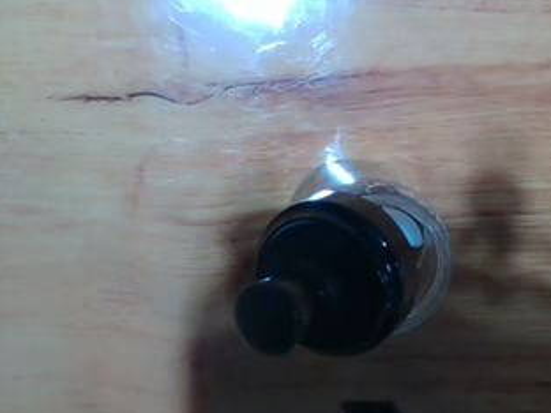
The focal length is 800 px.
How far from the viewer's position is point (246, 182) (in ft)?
1.37

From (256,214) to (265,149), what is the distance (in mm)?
35

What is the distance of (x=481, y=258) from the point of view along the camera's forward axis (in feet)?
1.41

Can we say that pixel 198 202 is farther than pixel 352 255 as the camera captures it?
Yes

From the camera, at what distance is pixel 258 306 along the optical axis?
0.907ft

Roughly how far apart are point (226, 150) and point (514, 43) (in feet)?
0.51

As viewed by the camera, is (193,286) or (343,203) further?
(193,286)

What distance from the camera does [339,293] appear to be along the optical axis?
29.3cm

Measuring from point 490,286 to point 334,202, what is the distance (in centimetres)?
16.1

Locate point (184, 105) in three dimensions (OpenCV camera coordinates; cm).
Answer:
(-4.7, -5.2, 41.1)

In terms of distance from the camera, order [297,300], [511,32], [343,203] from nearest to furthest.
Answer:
[297,300] → [343,203] → [511,32]

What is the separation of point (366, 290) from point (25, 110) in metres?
0.21

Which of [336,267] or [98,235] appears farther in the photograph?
[98,235]

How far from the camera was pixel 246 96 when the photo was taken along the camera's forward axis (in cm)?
41.1

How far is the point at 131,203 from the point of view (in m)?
0.42

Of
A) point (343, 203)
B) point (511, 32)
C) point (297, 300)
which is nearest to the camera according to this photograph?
point (297, 300)

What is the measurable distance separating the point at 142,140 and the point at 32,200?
0.07m

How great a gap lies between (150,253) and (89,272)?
0.116ft

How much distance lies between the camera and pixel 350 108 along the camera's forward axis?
0.41 metres

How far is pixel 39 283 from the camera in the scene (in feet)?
1.39

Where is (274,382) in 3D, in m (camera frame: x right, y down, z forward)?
(0.000, 0.097, 0.437)

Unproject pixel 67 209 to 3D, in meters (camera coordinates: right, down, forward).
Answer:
(-0.110, 0.001, 0.418)

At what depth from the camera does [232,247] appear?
0.42 metres
